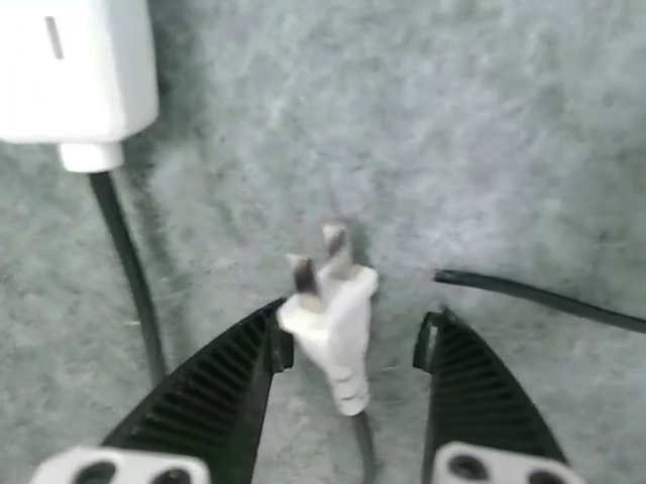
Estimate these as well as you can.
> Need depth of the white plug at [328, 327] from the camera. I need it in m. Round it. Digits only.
0.10
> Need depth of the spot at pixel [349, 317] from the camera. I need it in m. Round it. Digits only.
0.11
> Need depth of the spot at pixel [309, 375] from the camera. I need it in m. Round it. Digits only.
0.13
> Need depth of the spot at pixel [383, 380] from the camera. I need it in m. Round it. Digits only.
0.13
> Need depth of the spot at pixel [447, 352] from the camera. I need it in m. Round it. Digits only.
0.10
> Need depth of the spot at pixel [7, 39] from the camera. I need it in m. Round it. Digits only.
0.08
